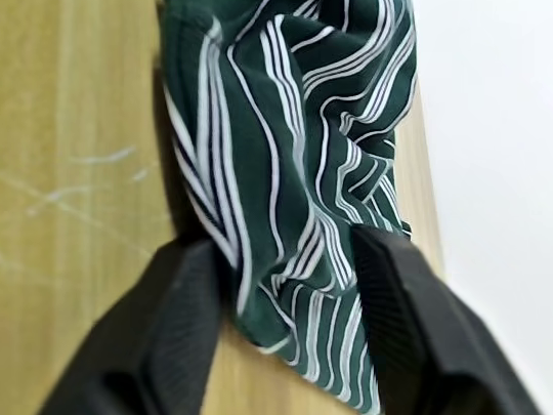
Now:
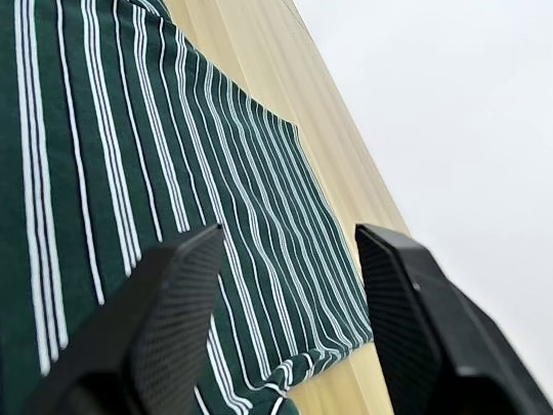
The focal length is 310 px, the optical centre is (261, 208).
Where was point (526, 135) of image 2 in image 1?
out of view
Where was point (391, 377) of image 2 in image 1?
on the gripper
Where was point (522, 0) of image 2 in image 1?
out of view
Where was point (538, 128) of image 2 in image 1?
out of view
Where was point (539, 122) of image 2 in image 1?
out of view
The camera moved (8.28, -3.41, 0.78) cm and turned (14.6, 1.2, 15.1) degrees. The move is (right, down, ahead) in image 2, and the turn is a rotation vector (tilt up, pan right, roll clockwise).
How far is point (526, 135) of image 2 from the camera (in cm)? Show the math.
Same point in image 1: out of view, so can't triangulate
Estimated depth ≈ 56.6 cm
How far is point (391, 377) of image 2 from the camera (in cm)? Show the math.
Same point in image 1: it moves with the camera, so can't triangulate
Estimated depth ≈ 7.2 cm
